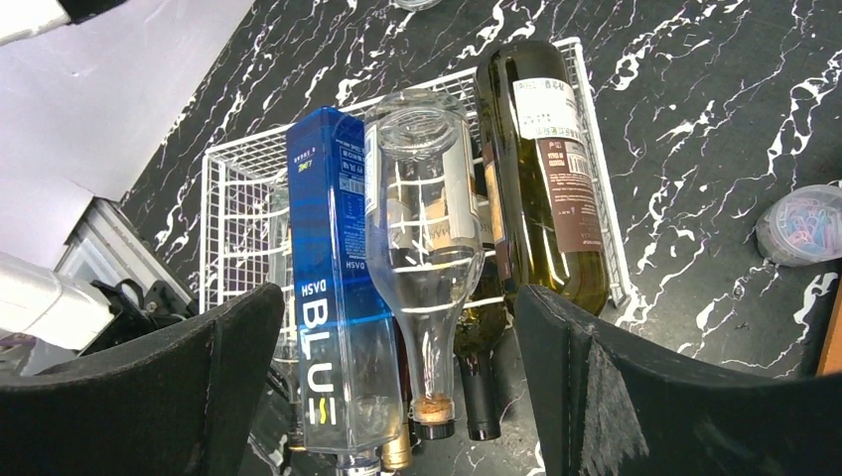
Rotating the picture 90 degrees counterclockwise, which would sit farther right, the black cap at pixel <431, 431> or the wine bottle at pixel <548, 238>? The black cap.
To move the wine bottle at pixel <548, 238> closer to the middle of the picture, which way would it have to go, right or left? Left.
